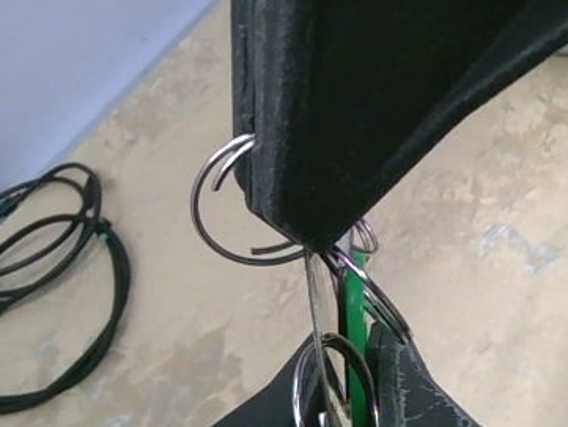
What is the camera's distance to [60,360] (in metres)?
0.522

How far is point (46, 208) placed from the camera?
2.102 ft

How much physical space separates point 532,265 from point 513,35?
0.382m

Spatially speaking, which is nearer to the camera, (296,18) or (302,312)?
(296,18)

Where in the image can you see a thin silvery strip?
(315, 298)

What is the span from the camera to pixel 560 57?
0.561 metres

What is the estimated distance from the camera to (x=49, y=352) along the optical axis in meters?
0.530

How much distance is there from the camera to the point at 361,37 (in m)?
0.081

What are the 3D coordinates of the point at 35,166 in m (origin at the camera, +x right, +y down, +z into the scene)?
(-0.237, -0.046, 0.706)

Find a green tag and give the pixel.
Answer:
(356, 337)

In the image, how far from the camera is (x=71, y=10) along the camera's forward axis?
0.701 m

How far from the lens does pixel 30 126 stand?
2.279 feet

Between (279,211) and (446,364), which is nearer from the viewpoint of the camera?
(279,211)

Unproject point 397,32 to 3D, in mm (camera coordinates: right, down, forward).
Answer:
(14, -22, 82)

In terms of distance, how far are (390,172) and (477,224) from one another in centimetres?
40.5

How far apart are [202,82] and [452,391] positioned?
0.425 meters

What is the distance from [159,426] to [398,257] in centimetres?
19.6

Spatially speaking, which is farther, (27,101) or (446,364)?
(27,101)

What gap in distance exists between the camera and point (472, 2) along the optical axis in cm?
8.4
